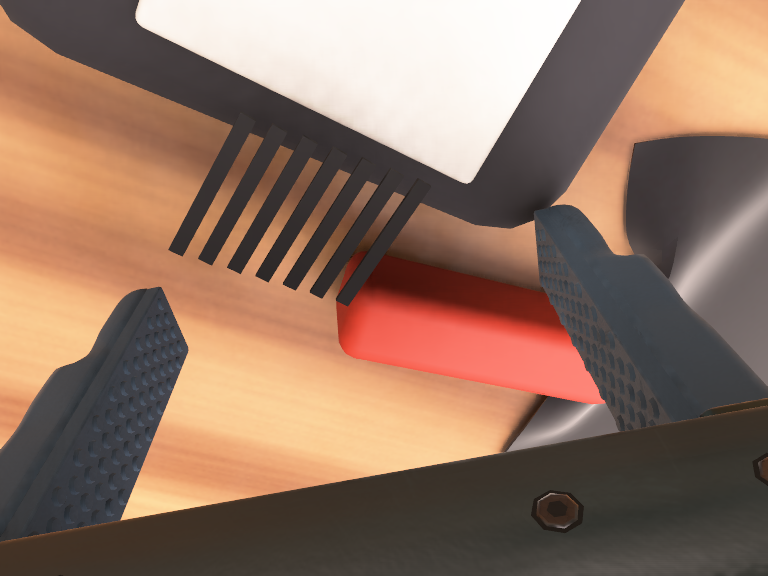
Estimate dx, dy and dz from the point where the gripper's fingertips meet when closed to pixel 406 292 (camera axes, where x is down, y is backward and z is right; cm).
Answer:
(0.2, -1.6, 1.4)

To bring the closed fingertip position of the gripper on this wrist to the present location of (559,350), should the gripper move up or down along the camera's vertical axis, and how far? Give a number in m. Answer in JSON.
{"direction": "down", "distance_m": 0.019}

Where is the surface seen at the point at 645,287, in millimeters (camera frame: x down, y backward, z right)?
(0, -107, 46)

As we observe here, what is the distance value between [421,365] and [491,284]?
3.6 centimetres

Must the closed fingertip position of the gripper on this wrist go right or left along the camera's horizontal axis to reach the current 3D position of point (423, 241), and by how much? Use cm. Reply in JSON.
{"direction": "right", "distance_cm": 2.0}

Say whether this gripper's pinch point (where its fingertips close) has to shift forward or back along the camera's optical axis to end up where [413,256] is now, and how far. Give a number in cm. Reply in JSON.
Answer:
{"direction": "forward", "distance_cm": 4.0}

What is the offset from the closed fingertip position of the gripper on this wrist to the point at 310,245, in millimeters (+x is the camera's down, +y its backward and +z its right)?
(-7, 26, -7)

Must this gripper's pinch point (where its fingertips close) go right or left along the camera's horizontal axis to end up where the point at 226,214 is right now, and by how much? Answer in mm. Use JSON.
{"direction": "left", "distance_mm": 23}

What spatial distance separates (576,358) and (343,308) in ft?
0.229

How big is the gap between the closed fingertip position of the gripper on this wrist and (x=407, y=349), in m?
0.030

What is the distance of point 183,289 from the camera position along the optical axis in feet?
0.622

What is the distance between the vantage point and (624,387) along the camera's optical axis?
0.097 meters

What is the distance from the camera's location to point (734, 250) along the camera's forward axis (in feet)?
0.660

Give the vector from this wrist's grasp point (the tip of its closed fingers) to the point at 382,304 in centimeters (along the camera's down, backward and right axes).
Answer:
(0.6, -1.2, 0.7)

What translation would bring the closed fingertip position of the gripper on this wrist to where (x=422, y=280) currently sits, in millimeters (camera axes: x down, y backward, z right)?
(-1, -25, 19)

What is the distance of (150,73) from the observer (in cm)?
12.6

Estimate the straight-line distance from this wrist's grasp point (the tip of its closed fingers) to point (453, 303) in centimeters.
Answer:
3.4

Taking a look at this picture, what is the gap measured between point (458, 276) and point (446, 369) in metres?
0.030

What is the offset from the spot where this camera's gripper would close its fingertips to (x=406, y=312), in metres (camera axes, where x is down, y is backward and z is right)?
(0.008, -0.014, 0.014)

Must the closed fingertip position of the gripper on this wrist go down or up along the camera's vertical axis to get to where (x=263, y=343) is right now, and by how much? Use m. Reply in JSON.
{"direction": "down", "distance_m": 0.020}
